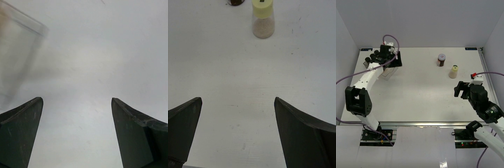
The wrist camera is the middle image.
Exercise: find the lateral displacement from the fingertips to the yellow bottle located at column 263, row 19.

right 5.1 centimeters

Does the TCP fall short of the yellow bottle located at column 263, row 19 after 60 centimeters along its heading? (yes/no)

no

